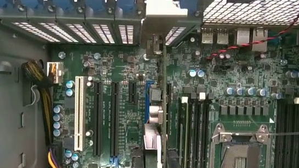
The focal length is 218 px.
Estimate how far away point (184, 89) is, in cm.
25.9
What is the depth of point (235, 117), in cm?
26.6
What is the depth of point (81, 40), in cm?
23.0
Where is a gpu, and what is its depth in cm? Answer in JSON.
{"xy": [152, 140], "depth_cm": 14.5}
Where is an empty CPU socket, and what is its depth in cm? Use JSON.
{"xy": [239, 159], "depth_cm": 26.7}
